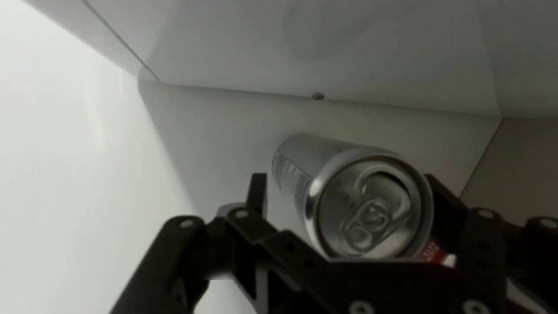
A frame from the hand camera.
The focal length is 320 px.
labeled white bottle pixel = No labeled white bottle visible.
